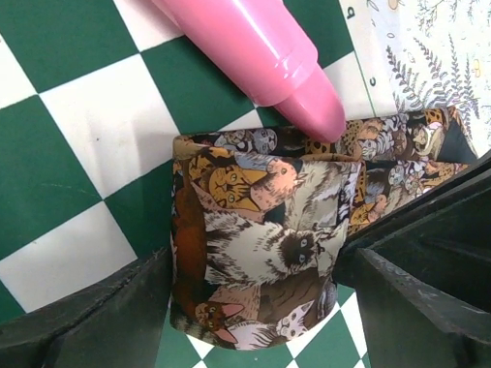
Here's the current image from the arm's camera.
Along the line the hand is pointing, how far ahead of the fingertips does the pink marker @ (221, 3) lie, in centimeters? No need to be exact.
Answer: 5 centimeters
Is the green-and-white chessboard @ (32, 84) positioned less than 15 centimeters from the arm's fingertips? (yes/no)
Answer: Yes
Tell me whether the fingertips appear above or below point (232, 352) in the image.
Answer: Above
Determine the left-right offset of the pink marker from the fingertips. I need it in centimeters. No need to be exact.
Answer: 1 centimeter left
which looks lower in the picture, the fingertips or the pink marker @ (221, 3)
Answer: The fingertips
